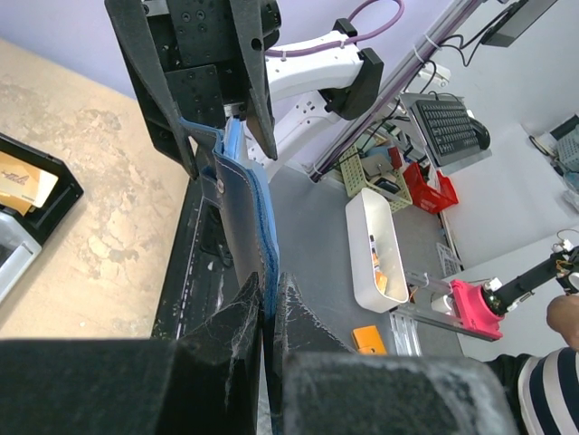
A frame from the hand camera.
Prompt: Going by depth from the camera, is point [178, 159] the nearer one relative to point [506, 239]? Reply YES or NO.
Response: YES

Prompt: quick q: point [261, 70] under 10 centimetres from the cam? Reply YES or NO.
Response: NO

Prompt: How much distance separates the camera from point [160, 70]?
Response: approx. 21.9 centimetres

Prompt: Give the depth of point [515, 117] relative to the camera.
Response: approx. 272.0 centimetres

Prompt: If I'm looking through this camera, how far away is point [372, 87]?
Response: approx. 52.2 centimetres

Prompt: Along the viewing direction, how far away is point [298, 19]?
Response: approx. 72.0 centimetres

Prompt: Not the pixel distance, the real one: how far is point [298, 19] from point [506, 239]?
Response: approx. 258.0 centimetres

